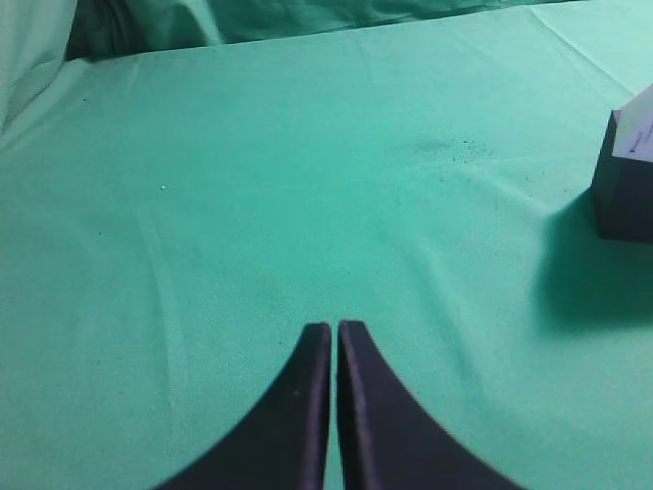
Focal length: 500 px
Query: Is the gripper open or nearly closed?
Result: The gripper is nearly closed, with only a narrow gap between its fingertips.
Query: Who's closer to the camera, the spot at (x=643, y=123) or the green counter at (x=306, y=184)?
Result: the spot at (x=643, y=123)
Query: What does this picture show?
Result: Two dark gripper fingers reach over a mostly bare green surface, with part of a dark, box-like object with a pale top at the right edge.
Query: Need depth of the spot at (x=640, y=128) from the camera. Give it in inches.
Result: 11.8 inches
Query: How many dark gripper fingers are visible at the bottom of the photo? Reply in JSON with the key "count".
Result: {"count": 2}
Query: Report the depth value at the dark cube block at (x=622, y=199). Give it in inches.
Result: 12.0 inches
